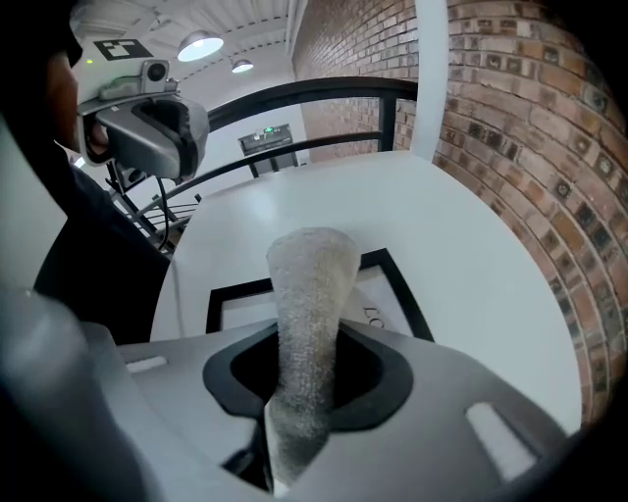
1. Now find how far the pale grey cloth near 308,293 is from point 373,253. Report lengths in inches. Answer "None" if you can't see it.
approx 4.0 inches
